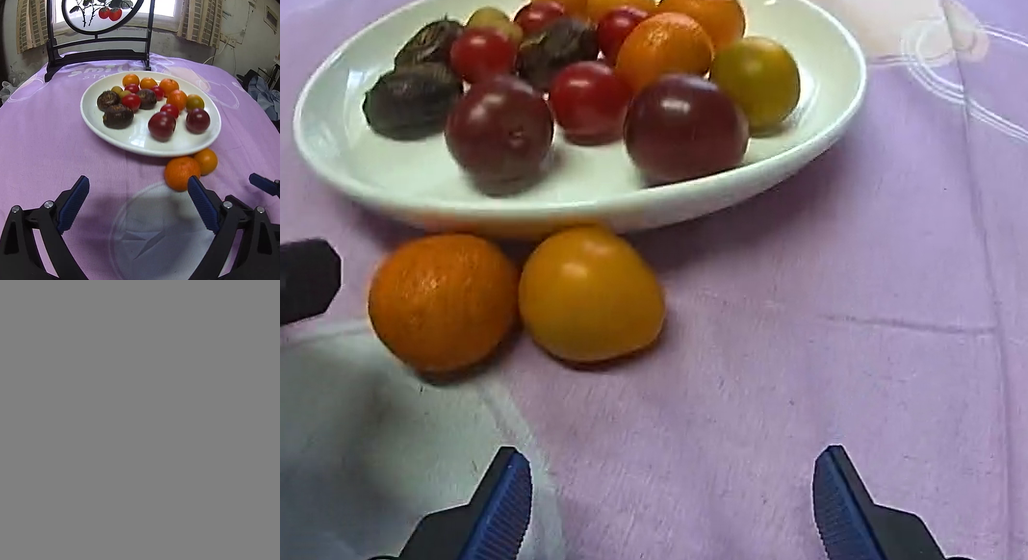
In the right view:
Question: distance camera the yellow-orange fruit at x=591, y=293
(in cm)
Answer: about 15.6 cm

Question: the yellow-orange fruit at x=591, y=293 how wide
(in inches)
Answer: about 1.5 in

